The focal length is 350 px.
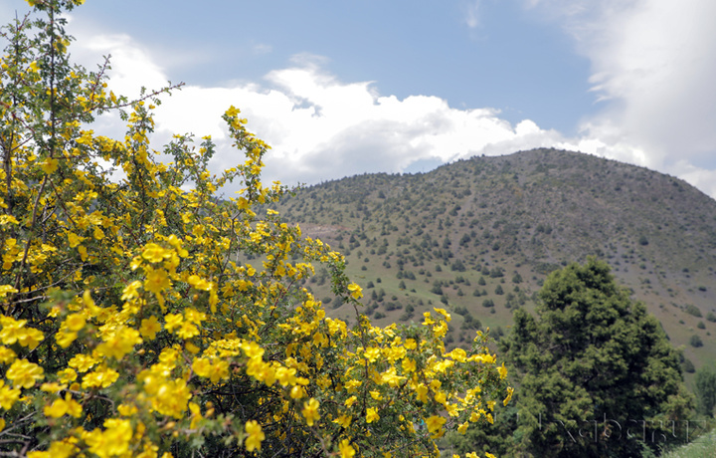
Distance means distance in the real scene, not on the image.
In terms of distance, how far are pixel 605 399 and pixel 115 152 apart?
16616 mm

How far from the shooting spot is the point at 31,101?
9.37 feet

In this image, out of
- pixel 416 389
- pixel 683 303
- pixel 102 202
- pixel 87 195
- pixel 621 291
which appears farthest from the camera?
pixel 683 303

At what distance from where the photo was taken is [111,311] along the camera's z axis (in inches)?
96.7

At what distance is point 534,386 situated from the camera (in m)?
13.5

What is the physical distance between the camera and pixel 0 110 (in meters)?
2.85

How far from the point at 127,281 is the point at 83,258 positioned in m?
0.60

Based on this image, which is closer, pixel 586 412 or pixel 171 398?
pixel 171 398

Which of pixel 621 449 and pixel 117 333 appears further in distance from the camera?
pixel 621 449

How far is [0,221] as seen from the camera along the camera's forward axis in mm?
2496

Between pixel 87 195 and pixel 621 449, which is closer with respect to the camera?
pixel 87 195

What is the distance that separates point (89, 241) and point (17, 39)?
2337mm

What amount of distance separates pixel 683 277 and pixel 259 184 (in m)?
88.8

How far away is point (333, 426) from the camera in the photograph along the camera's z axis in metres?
3.14

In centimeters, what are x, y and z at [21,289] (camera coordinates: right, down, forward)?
(-263, 47, 271)

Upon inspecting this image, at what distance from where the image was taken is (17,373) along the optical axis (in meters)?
1.69

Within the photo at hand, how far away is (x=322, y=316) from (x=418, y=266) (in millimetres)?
70514

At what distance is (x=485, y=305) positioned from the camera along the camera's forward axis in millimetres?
57625

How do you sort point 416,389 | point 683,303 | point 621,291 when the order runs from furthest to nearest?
point 683,303, point 621,291, point 416,389

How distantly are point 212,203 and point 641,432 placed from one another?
16899mm

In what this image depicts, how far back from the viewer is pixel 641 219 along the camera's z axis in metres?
79.9

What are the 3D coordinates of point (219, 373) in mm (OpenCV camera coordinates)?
(-732, 764, 1828)

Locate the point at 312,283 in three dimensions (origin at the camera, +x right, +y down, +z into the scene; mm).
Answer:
(-7698, 9220, 58938)
